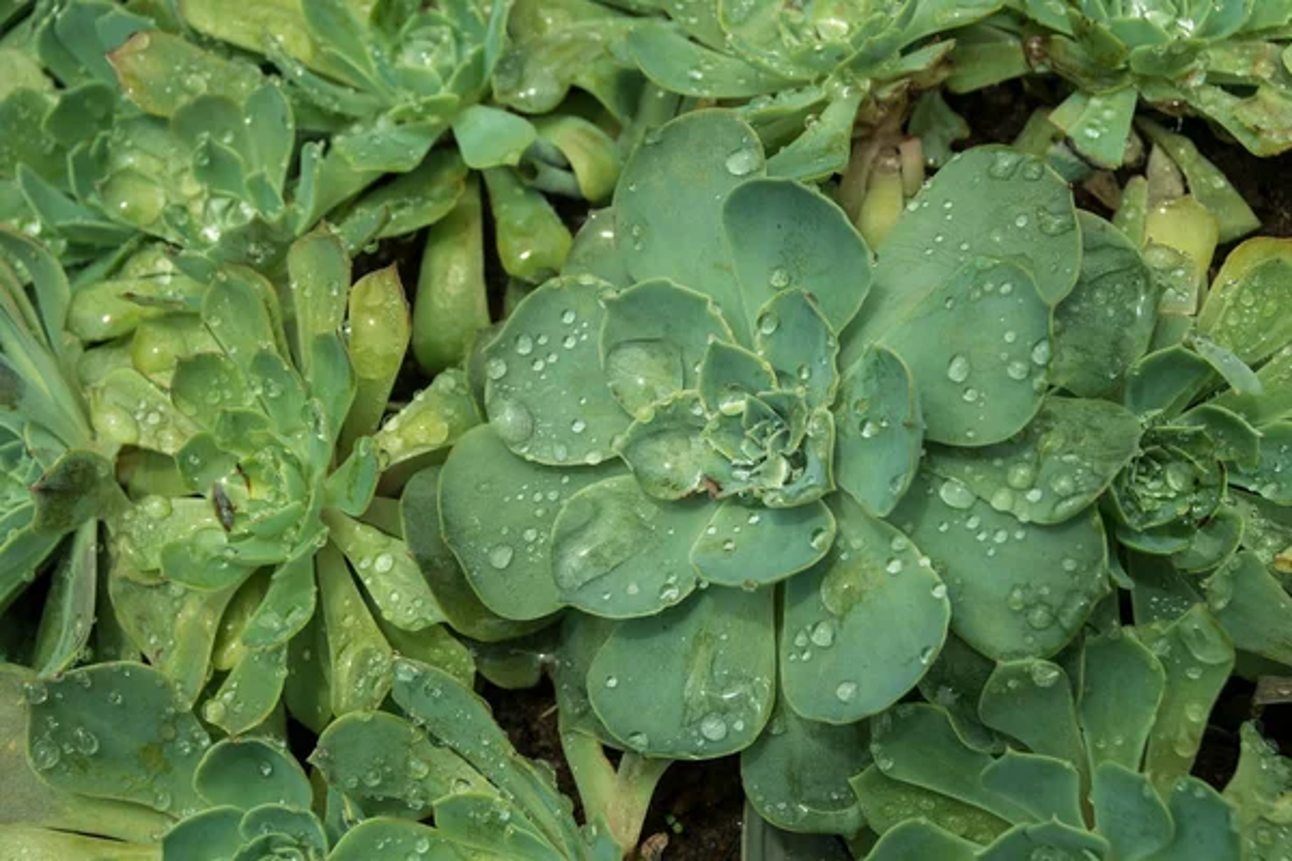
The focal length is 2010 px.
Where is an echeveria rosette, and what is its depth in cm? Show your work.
Location: (769, 440)
Opposite edges: (504, 614), (1066, 201)
Apparent size = sqrt((1066 - 504)^2 + (614 - 201)^2) = 697 px
Actual size ≈ 14.3 cm
Distance from the camera = focal length * actual size / apparent size = 2010 * 14.3 / 697 = 41.2 cm
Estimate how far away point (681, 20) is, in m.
0.468
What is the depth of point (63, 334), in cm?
49.6
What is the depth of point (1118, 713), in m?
0.393
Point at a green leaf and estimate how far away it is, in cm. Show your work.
Location: (687, 207)
Opposite edges: (685, 285), (692, 113)
Apparent size = sqrt((692 - 685)^2 + (285 - 113)^2) = 172 px
Actual size ≈ 3.7 cm
Distance from the camera = focal length * actual size / apparent size = 2010 * 3.7 / 172 = 43.2 cm
